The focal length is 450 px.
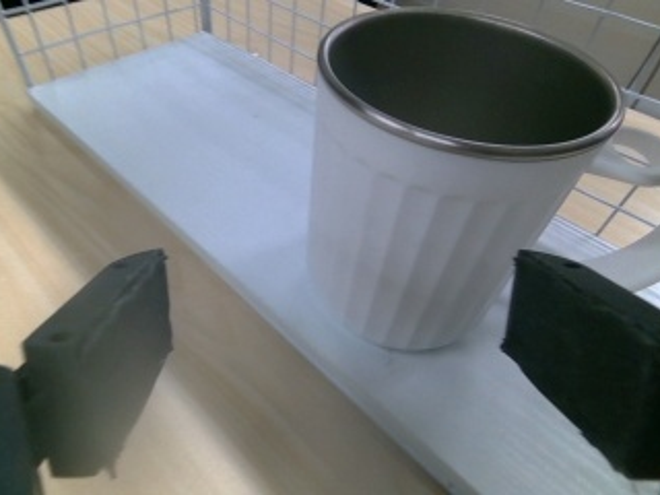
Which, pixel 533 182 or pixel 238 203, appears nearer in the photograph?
pixel 533 182

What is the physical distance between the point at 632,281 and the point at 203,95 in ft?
0.87

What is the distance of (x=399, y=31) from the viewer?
0.16m

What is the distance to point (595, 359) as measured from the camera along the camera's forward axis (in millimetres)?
78

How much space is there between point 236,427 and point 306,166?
0.15 m

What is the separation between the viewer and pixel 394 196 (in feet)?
0.41

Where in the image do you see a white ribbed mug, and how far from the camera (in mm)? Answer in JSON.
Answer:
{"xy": [450, 176], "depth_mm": 113}

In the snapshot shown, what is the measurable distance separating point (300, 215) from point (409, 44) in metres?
0.10

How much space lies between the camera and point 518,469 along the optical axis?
15.7 cm

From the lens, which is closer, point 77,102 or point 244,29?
point 77,102

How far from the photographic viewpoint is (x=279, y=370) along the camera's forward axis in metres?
0.19

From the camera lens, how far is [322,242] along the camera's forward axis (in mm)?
163

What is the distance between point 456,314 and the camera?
0.16m

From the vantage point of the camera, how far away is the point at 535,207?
0.12 metres

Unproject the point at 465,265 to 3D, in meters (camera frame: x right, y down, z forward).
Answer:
(0.040, 0.005, 0.137)

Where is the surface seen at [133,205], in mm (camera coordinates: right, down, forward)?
(-111, -24, 245)

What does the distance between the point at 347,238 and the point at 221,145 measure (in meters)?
0.15

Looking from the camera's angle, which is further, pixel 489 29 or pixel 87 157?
pixel 87 157
